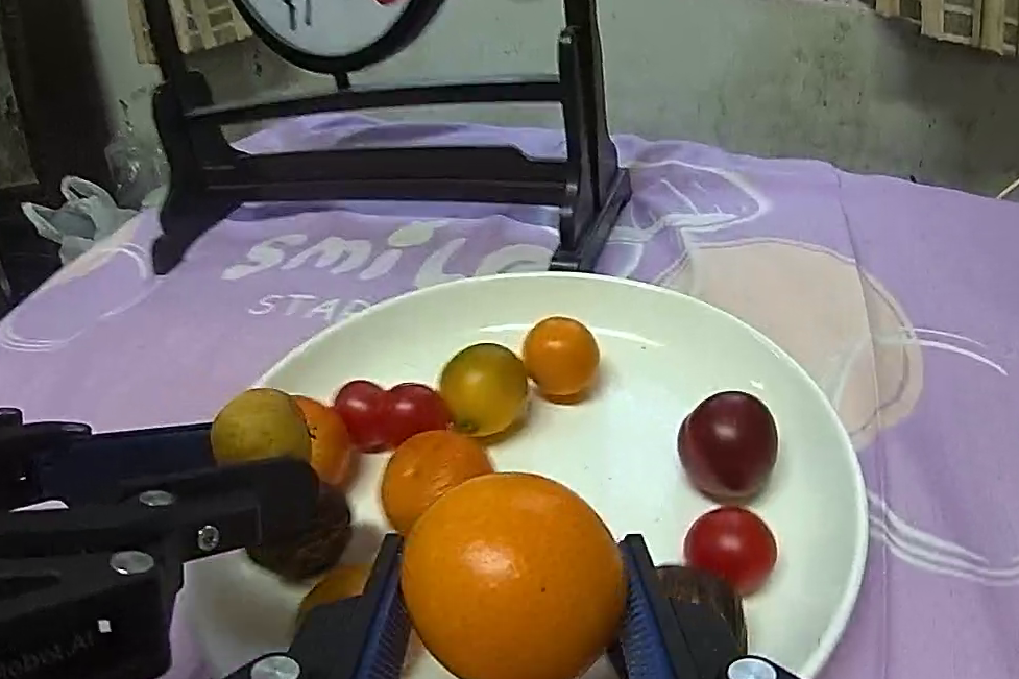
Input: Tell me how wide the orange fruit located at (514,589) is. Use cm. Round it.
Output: 4 cm
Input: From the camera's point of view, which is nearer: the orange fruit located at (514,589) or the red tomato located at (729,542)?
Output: the orange fruit
